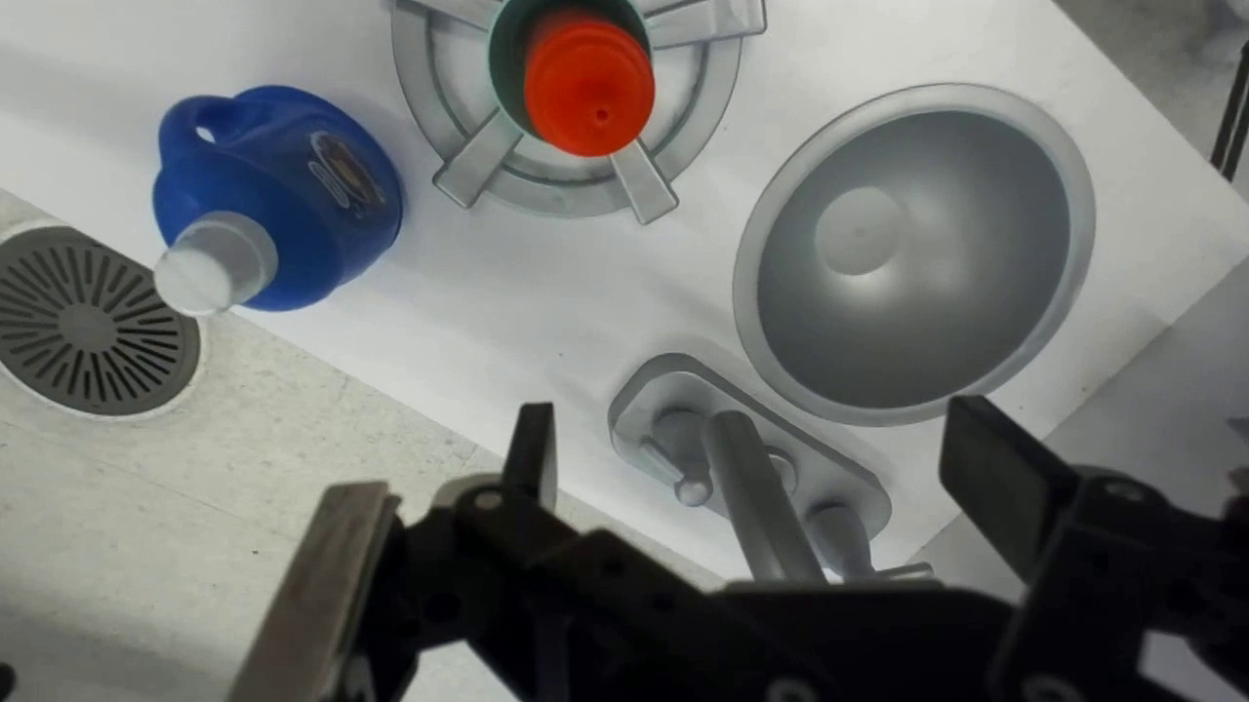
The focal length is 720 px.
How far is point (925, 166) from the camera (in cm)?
33.1
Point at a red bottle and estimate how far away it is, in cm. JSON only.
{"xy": [589, 88], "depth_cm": 21.6}
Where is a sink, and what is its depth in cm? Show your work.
Pixel: (977, 206)
Edges: (740, 340), (1086, 168)
Size in the image = √((1086 - 740)² + (340 - 168)²) = 386 px
Physical size ≈ 17.4 cm
Distance = focal length · physical size / size in the image = 720 · 17.4 / 386 = 32.5 cm
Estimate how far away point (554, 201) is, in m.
0.319
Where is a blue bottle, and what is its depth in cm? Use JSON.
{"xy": [282, 206], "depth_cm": 23.1}
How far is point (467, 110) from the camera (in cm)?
30.1
